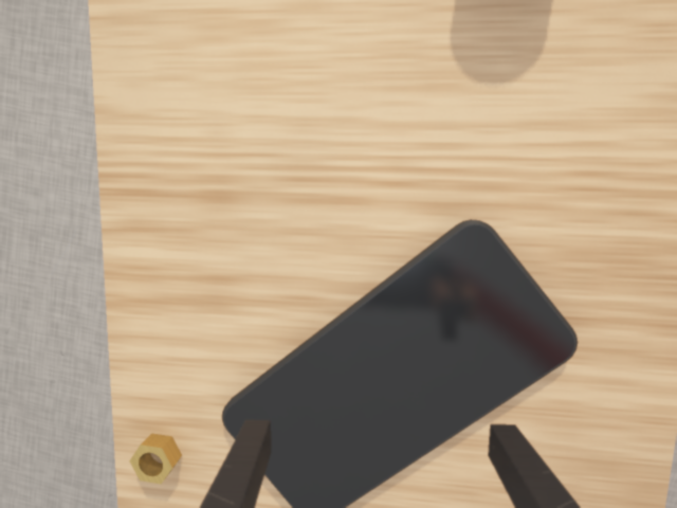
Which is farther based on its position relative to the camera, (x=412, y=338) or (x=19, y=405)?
(x=19, y=405)

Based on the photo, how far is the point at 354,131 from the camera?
17.7 centimetres

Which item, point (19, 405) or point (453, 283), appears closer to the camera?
point (453, 283)

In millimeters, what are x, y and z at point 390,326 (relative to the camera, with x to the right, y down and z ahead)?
(23, 31, 179)

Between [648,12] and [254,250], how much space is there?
0.18 meters

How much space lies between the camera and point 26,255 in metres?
0.20

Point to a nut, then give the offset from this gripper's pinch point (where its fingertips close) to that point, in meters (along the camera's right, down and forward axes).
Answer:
[152,466], offset (-0.106, 0.050, 0.080)

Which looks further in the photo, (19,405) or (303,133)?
(19,405)

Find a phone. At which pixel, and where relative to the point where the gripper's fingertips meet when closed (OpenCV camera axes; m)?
(404,369), offset (0.016, -0.006, 0.054)

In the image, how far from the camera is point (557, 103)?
0.547ft

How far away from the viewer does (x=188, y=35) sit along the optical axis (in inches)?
7.06

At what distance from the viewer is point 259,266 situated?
190 millimetres

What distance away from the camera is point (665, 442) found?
18.1cm

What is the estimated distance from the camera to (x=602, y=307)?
0.577 ft

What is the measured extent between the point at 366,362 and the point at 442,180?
0.282 feet

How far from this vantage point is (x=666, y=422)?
0.589ft

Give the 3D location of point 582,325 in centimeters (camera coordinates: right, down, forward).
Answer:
(10.5, 3.1, 17.8)

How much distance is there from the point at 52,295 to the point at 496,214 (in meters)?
0.22

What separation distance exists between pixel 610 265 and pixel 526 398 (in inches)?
2.69
